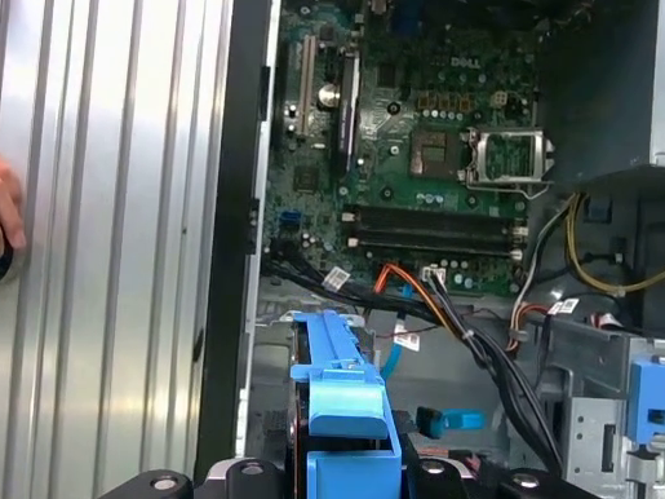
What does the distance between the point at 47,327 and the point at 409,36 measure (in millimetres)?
411

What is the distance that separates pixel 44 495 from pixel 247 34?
428 mm

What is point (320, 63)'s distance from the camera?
1.445ft

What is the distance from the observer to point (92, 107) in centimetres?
44.4

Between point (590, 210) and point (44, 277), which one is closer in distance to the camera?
point (44, 277)

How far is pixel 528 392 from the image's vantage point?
0.375 m

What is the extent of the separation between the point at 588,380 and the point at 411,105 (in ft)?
0.840

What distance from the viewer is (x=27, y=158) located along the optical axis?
1.439 ft

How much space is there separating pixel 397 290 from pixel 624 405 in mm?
169

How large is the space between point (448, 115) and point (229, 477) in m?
0.399

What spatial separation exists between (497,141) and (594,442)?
0.827ft

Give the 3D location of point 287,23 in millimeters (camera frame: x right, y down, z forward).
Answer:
(-39, -197, 440)

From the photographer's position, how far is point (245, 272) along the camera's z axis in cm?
28.4

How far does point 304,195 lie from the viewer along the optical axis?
441mm

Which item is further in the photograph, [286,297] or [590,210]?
[590,210]

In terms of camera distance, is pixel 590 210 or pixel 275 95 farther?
pixel 590 210

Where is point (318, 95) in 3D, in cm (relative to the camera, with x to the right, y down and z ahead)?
(-1.2, -13.3, 43.7)

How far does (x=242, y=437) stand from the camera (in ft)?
0.951

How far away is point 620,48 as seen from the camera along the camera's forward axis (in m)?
0.357

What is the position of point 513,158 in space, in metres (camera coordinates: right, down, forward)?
(0.157, -0.080, 0.455)

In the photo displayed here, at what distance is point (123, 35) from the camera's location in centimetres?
44.7
